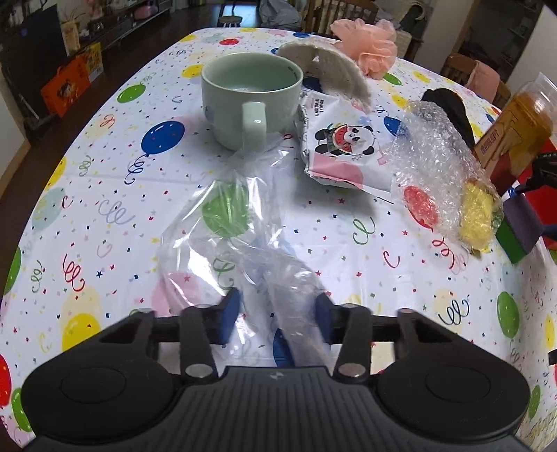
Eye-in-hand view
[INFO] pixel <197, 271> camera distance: 173 millimetres
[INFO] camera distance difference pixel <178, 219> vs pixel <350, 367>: 131 millimetres
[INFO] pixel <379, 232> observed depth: 206 millimetres
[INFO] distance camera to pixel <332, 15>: 1230 millimetres
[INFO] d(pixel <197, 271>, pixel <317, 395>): 138 millimetres
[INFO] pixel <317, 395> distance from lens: 51 millimetres
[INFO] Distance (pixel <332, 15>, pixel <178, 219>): 1802 millimetres
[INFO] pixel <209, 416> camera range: 43 millimetres
